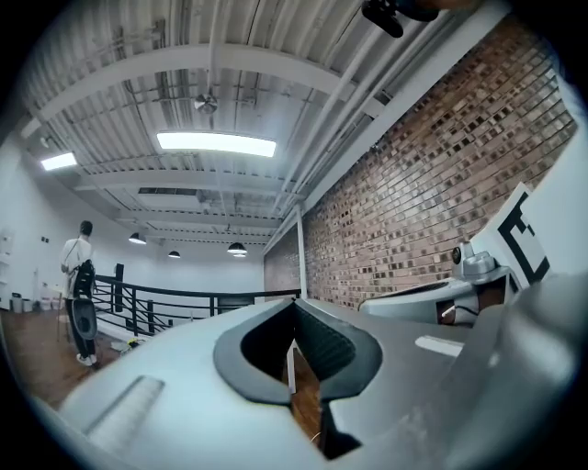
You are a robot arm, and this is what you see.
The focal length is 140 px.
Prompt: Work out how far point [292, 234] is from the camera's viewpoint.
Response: 336.0 cm

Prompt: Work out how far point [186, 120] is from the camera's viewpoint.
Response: 118.5 cm

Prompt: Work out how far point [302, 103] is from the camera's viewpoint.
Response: 124.3 cm

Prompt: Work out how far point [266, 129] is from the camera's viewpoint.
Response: 157.3 cm

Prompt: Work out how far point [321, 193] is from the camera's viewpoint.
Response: 215.5 cm

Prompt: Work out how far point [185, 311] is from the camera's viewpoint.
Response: 462.1 cm

